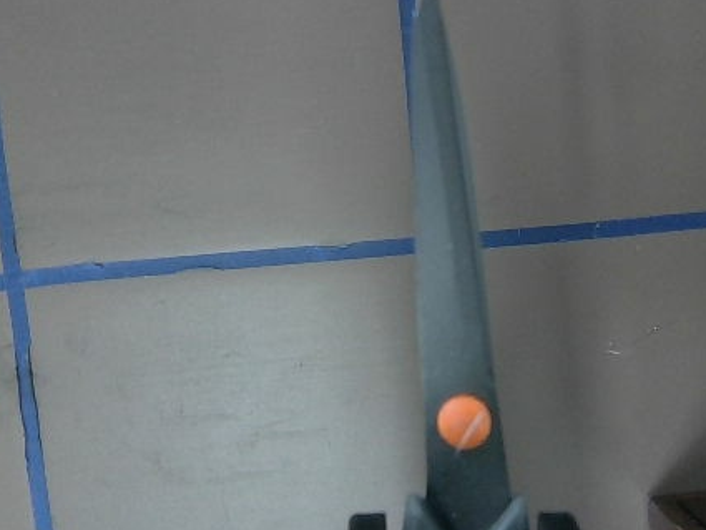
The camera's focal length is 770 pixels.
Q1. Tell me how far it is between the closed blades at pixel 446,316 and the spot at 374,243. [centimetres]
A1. 30.9

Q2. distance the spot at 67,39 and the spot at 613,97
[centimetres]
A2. 31.5

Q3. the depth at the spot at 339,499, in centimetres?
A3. 46.2

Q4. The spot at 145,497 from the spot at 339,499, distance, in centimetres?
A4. 11.7

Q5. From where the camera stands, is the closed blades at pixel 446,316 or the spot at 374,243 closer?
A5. closed blades at pixel 446,316

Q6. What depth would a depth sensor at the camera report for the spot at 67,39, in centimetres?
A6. 45.3

